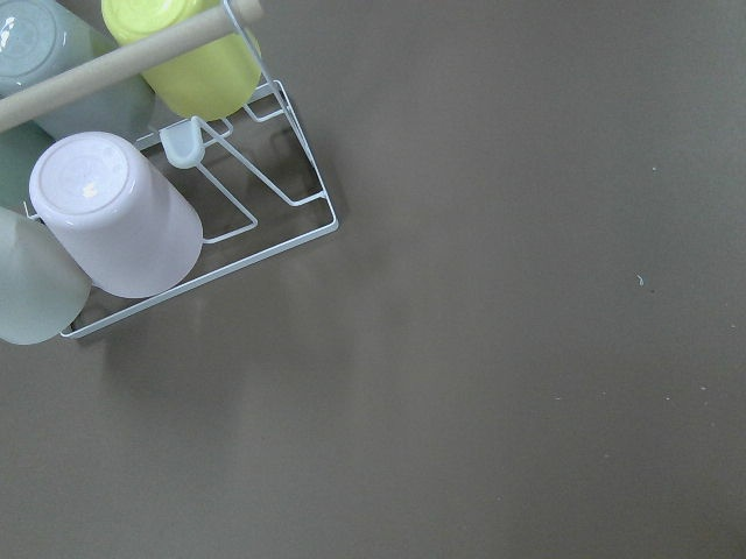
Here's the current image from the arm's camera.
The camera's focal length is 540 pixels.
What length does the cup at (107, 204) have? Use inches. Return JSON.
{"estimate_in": 3.9}
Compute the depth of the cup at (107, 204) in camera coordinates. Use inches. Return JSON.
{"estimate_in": 10.4}
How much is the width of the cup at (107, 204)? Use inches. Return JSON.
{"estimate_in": 2.5}
